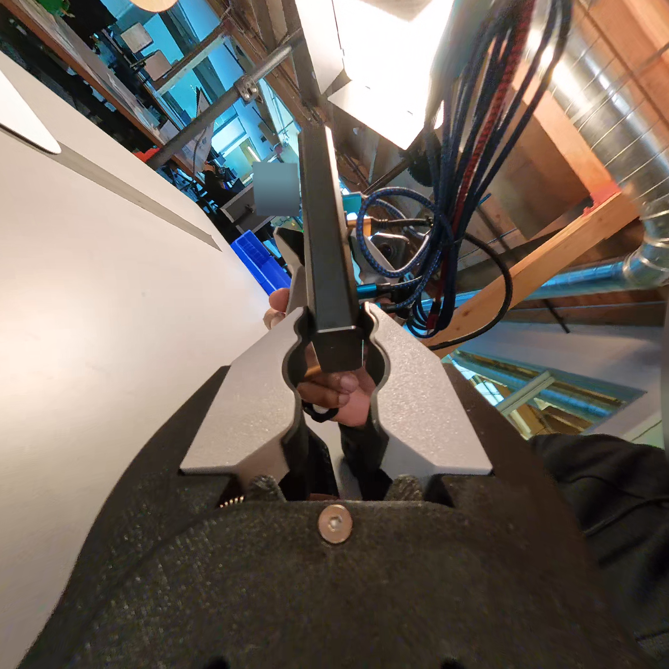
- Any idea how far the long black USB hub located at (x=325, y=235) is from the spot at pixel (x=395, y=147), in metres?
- 5.473 metres
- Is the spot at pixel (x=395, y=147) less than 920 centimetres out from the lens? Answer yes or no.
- yes
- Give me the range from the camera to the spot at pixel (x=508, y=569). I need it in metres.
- 0.045 metres
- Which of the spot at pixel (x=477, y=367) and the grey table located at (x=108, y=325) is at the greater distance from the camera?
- the spot at pixel (x=477, y=367)
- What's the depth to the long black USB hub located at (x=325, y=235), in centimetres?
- 15.0 centimetres
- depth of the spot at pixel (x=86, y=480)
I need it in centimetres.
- 11.3 centimetres
